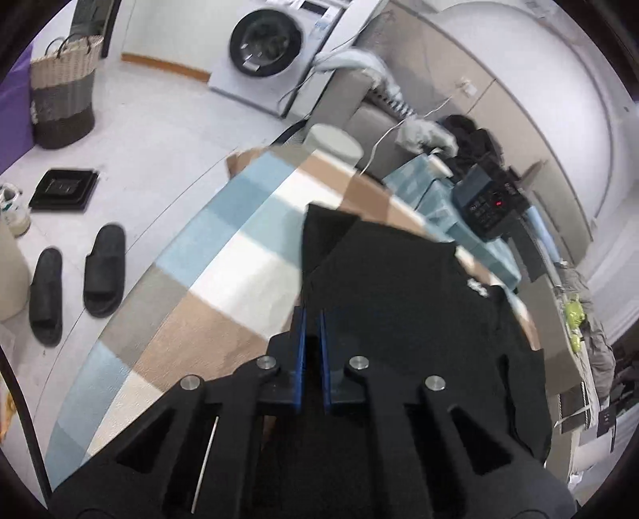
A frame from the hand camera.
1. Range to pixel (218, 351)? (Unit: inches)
Close to 4.2 in.
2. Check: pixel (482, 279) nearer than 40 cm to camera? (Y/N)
Y
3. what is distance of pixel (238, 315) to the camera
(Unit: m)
About 0.124 m from the camera.
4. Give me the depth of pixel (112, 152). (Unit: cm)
Close to 70.1 cm.
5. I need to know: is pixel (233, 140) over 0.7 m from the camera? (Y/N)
Y
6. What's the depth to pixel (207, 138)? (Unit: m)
1.002 m, roughly.
